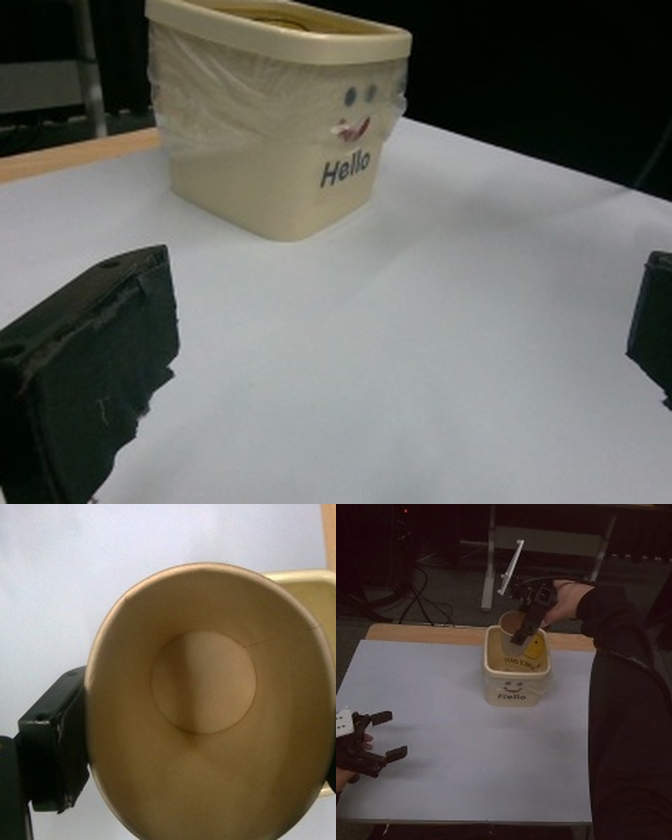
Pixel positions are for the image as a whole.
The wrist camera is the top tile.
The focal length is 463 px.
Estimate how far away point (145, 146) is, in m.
0.519
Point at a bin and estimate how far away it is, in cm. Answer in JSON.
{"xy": [275, 171], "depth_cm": 32.2}
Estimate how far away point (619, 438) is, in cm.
23.7
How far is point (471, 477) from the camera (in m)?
0.206
